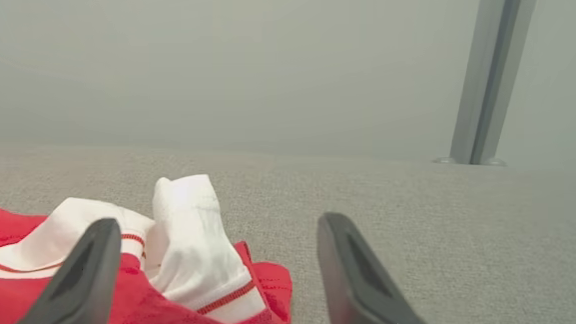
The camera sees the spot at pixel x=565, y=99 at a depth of 30 inches.
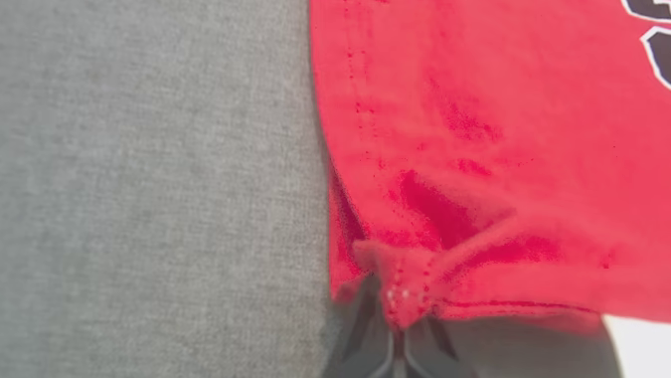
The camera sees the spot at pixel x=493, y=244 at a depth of 5 inches.
